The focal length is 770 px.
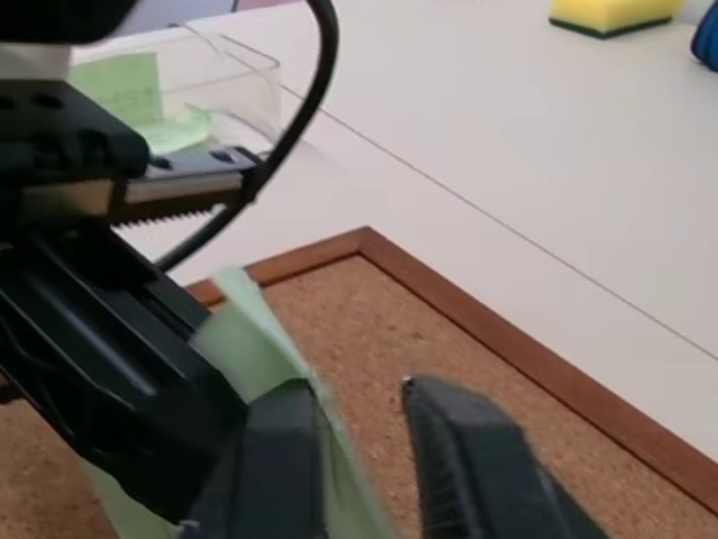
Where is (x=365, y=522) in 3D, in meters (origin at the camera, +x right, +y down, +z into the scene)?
(0.001, 0.038, 0.113)

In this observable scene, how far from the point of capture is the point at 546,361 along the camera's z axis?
0.948ft

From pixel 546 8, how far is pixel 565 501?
760 mm

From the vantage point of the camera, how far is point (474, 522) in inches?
2.66

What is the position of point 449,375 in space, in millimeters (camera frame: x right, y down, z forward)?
(33, 39, 284)

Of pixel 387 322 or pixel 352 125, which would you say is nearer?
pixel 387 322

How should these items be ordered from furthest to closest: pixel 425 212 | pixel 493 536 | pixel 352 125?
pixel 352 125 → pixel 425 212 → pixel 493 536

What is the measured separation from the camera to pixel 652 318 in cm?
33.5

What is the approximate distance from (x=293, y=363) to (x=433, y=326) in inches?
7.98

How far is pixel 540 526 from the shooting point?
68 millimetres

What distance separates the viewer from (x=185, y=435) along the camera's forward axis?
10.4cm

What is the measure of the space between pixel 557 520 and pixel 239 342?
6.1cm

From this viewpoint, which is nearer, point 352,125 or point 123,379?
point 123,379

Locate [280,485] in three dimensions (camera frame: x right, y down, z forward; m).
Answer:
(-0.007, 0.020, 0.069)

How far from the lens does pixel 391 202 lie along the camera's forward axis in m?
0.423

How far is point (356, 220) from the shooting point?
1.334 feet

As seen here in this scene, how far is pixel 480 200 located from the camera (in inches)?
16.77

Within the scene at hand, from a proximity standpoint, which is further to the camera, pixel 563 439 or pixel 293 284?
pixel 293 284

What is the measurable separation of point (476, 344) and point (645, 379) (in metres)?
0.065

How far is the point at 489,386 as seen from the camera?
0.279 m

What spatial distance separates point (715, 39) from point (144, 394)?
1.981 feet

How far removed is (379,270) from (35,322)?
0.237 metres

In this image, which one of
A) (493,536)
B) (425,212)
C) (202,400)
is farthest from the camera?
(425,212)
